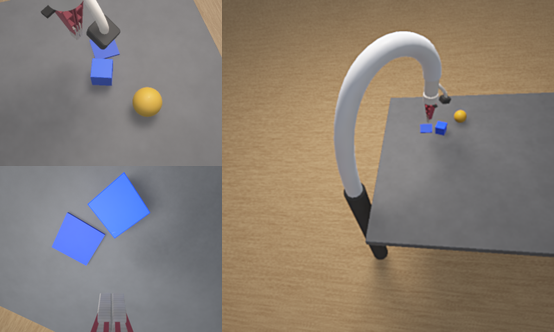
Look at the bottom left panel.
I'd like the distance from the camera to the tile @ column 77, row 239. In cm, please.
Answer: 16.8 centimetres.
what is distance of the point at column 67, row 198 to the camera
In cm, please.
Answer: 15.3 centimetres.
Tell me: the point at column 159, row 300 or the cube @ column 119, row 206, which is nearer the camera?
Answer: The cube @ column 119, row 206.
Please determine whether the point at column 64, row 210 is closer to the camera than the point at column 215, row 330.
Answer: Yes.
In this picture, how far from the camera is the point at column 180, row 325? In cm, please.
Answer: 22.2 centimetres.
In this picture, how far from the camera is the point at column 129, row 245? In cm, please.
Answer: 17.1 centimetres.
